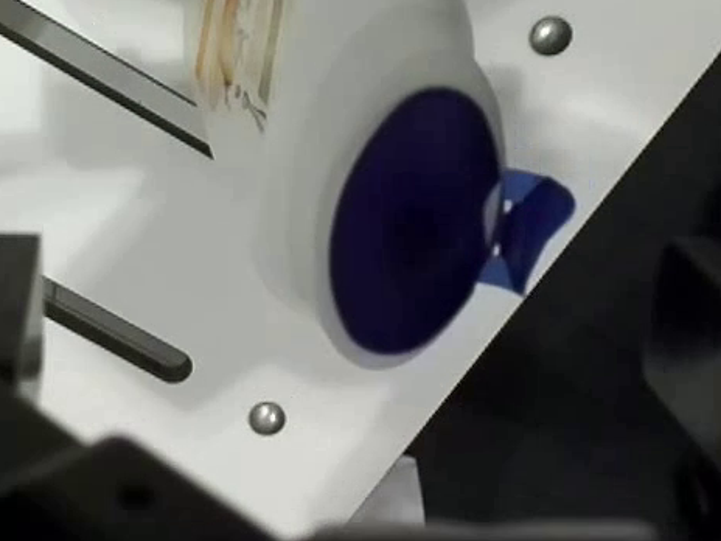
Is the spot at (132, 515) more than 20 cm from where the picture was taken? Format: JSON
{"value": false}
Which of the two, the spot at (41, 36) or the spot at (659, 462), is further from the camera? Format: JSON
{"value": "spot at (659, 462)"}
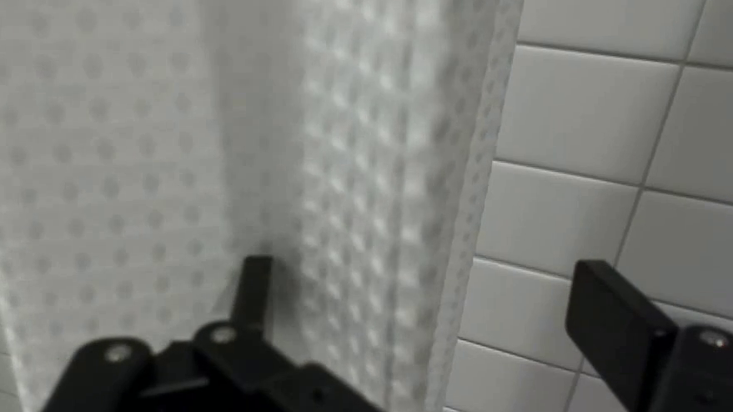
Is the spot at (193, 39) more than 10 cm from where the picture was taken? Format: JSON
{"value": true}
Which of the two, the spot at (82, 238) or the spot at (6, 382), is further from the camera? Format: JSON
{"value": "spot at (6, 382)"}
